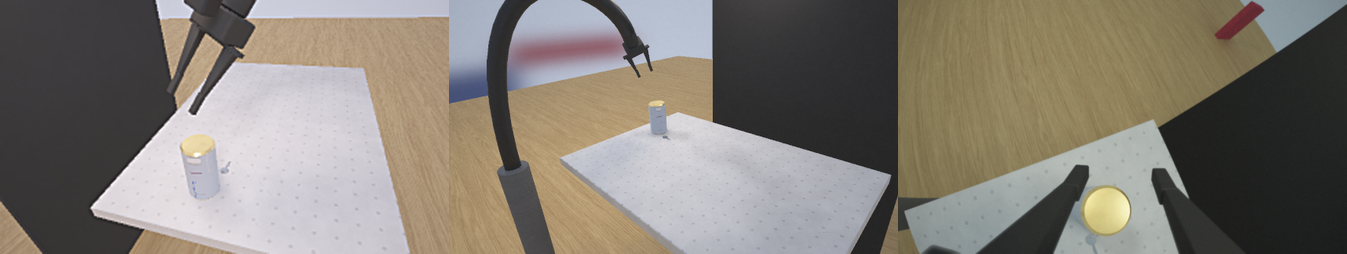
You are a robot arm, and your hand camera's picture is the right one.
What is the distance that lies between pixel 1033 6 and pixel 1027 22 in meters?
0.18

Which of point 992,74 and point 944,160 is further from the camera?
point 992,74

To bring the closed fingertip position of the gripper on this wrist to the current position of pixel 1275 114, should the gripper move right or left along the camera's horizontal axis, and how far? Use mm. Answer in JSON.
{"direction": "right", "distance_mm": 409}

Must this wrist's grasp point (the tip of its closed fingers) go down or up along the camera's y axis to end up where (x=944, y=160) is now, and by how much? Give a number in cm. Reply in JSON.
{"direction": "down", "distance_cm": 14.0}

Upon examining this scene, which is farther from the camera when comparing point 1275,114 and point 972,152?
point 972,152

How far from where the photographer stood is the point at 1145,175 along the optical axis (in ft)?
1.29

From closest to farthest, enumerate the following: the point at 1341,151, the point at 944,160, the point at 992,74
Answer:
the point at 1341,151
the point at 944,160
the point at 992,74

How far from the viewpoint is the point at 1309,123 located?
0.34m

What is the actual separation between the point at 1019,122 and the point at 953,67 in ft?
1.94

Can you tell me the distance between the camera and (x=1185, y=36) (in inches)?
67.49

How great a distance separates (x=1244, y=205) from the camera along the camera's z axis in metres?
0.58

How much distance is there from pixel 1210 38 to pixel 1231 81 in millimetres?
554

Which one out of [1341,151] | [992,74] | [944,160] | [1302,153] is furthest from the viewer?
[992,74]

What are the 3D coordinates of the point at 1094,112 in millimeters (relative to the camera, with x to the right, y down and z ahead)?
(-164, -80, 1114)

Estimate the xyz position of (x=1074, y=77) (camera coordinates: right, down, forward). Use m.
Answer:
(-0.284, -0.297, 1.141)

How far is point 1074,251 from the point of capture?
0.30 m

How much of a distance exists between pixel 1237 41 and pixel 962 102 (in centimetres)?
300.4

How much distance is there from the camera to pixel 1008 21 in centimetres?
108.3

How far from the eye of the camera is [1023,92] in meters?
0.99

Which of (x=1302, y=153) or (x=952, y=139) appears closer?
(x=1302, y=153)

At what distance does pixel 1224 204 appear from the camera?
663 millimetres

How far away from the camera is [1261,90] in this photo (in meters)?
0.44

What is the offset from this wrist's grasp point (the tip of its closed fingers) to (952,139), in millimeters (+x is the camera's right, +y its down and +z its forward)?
(-884, 30, 631)

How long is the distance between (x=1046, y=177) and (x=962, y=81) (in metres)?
1.02

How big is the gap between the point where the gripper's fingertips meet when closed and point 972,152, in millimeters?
1006

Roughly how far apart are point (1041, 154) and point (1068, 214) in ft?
3.08

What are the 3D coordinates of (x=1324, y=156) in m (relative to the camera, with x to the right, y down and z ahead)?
(0.507, 0.074, 0.310)
